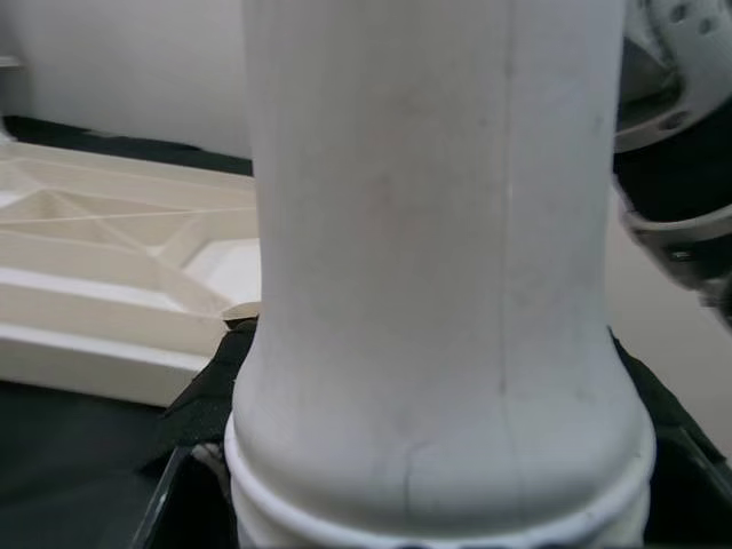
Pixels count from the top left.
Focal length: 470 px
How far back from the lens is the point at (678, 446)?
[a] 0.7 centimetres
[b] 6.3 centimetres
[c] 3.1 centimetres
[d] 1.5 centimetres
b
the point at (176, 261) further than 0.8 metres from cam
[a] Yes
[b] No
b
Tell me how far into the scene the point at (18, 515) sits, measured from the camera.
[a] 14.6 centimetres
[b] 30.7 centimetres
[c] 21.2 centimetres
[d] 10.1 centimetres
c
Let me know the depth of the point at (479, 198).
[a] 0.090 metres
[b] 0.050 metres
b
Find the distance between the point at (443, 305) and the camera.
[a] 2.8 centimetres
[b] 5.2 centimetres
b
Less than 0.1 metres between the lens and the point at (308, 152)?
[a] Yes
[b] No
a
